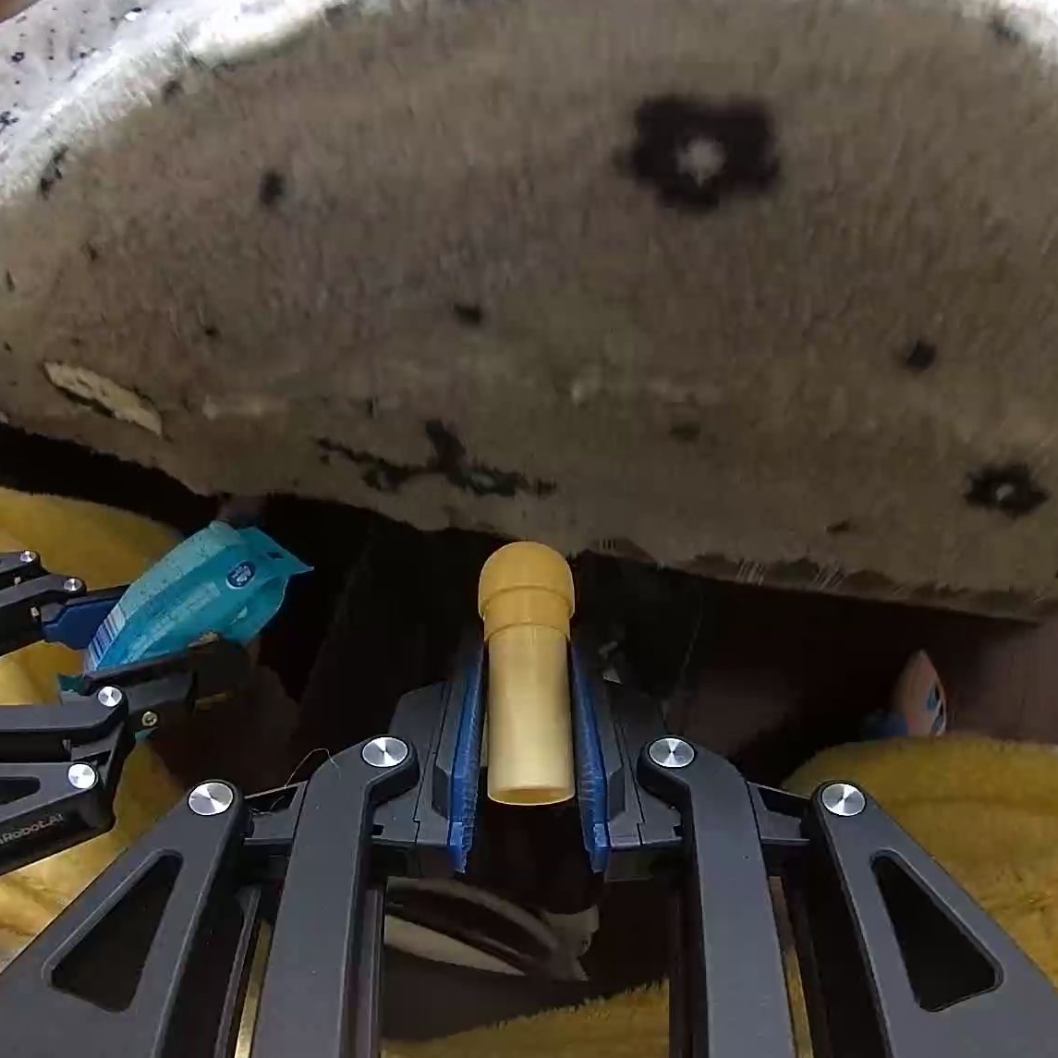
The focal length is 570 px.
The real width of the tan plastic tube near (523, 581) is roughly 1.5 centimetres.
